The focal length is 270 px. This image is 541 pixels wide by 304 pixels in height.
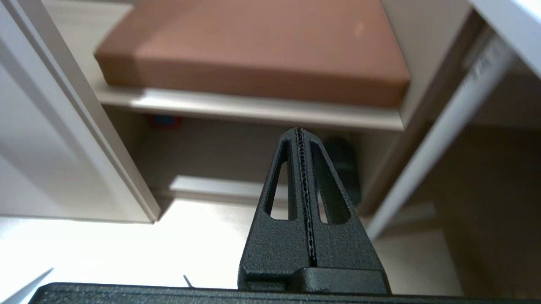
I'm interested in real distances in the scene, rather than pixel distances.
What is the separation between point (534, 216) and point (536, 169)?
0.222 meters

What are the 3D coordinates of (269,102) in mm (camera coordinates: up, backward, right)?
(121, -609, -2)

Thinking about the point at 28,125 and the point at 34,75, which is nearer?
the point at 34,75

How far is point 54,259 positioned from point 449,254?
118.0cm

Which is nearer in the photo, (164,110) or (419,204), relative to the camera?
(164,110)

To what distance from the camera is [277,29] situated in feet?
2.072

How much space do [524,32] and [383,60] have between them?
311 millimetres

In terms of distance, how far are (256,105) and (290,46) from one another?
0.490 ft

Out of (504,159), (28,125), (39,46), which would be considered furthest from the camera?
(504,159)

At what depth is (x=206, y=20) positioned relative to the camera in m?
0.645

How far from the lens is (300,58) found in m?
0.564

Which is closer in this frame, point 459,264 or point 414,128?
point 414,128

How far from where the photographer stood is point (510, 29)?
0.291 metres

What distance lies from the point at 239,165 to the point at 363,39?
0.532m

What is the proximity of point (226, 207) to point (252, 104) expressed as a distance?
1.363 ft

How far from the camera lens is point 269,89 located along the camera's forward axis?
1.945ft

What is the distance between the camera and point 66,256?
80.3 centimetres

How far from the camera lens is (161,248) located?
81.8cm

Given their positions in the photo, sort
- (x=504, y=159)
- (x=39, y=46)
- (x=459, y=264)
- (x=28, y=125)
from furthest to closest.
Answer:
(x=504, y=159) > (x=459, y=264) > (x=28, y=125) > (x=39, y=46)

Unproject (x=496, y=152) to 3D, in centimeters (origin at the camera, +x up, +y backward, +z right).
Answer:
(1.7, -104.6, 89.0)

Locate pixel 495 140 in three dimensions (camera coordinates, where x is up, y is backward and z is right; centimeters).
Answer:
(6.5, -107.9, 91.3)

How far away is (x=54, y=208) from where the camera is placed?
818mm

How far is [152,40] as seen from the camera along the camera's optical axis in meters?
0.586
